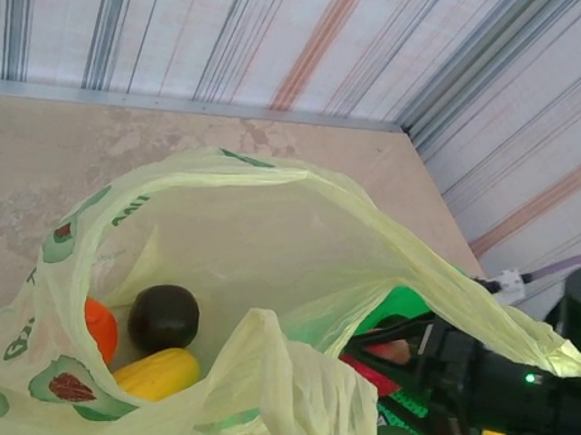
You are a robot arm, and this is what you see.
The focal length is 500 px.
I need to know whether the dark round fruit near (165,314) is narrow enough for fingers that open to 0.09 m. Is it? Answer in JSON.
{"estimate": true}
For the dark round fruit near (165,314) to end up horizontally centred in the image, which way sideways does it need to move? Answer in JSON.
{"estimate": "right"}
